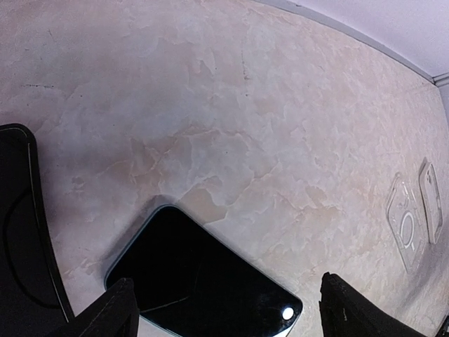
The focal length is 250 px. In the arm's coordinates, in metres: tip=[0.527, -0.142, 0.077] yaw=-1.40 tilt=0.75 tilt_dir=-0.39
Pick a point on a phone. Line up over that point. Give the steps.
Phone: pixel (197, 289)
Spot straight below the gripper: (187, 264)
Gap right in the image ≈ 0.005 m
Gap up in the image ≈ -0.017 m
Image right, in the arm's axes = (cos(yaw), sin(yaw)) = (cos(-1.40), sin(-1.40)) = (0.170, -0.985)
Image up, in the arm's axes = (-sin(yaw), cos(yaw)) = (0.985, 0.170)
Move = gap right × image right + gap up × image up = 0.005 × (0.170, -0.985) + (-0.017) × (0.985, 0.170) = (-0.016, -0.008) m
Goal = tip + move = (0.527, -0.142) + (-0.016, -0.008) = (0.511, -0.150) m
Length of the move = √((-0.016)² + (-0.008)²) = 0.018 m
Lined up already (within 0.02 m)? 0.018 < 0.02, so yes
